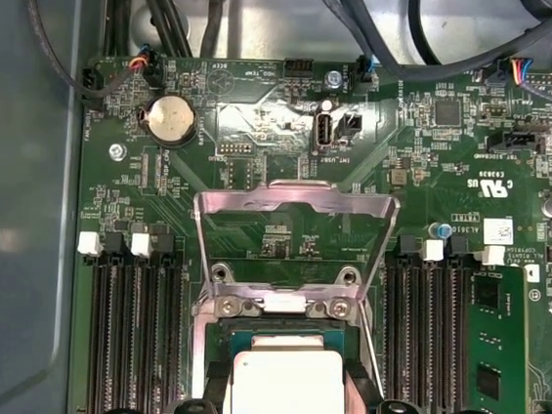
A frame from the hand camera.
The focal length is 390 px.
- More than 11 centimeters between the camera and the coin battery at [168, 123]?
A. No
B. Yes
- B
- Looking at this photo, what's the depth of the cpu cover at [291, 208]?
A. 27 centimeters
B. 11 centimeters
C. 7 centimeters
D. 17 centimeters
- D
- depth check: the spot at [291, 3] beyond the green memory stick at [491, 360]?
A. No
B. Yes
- B
